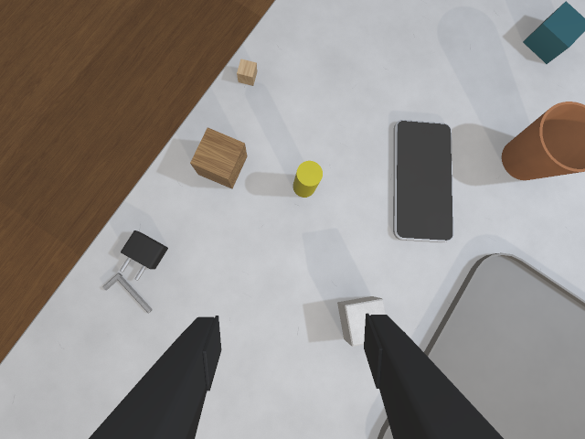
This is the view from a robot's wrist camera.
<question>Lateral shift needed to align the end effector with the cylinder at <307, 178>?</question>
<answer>Roughly 1.8 centimeters right for the cylinder at <307, 178>.</answer>
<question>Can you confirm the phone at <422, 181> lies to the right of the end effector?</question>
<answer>yes</answer>
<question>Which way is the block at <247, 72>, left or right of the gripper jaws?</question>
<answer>Confirmed: left.</answer>
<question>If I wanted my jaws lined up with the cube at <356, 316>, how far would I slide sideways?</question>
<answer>That's 6.8 centimeters right.</answer>
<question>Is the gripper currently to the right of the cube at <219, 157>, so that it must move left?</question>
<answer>yes</answer>
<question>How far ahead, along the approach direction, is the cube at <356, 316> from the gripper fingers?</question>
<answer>The cube at <356, 316>: 18.7 centimeters.</answer>
